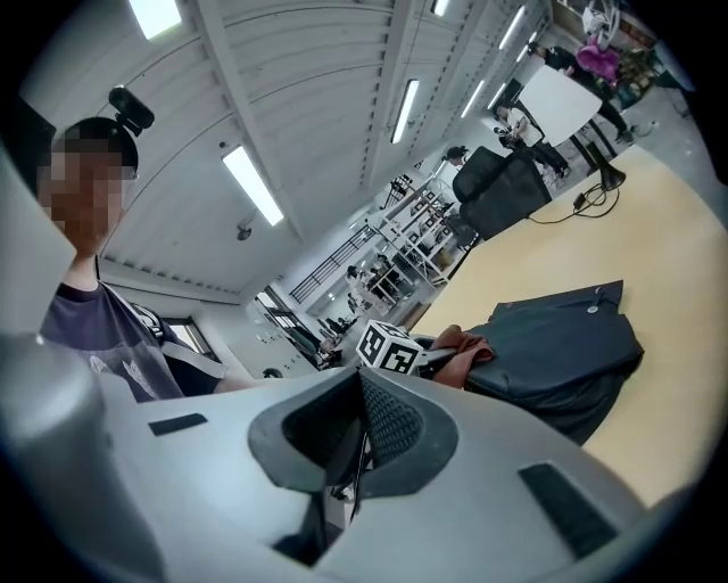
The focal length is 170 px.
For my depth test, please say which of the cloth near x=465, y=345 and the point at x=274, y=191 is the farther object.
The point at x=274, y=191
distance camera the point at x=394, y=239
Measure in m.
3.620 metres
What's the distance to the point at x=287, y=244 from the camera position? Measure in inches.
131.5 inches
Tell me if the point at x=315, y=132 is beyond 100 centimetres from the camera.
Yes
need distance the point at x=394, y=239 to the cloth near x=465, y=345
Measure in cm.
353.8 centimetres
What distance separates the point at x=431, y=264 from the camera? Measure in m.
3.158 metres
